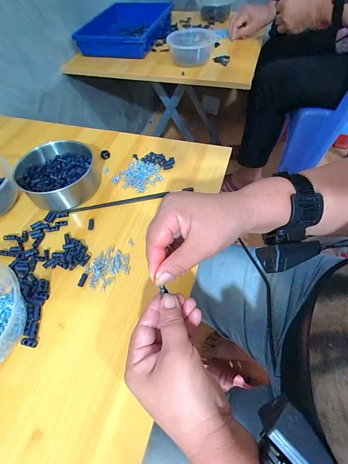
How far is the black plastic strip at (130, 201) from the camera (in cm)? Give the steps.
Edges: (67, 213), (194, 189)
Physical span: about 21.9 cm
Span in pixels = sqrt((194 - 67)^2 + (213 - 189)^2) = 129 px
Focal length: about 240 px
Distance = focal length * physical span / span in pixels = 240 * 21.9 / 129 = 40.7 cm
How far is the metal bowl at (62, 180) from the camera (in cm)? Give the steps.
Edges: (12, 174), (101, 174)
Physical span: about 15.8 cm
Span in pixels = 101 - 12 = 89 px
Distance = focal length * physical span / span in pixels = 240 * 15.8 / 89 = 42.6 cm
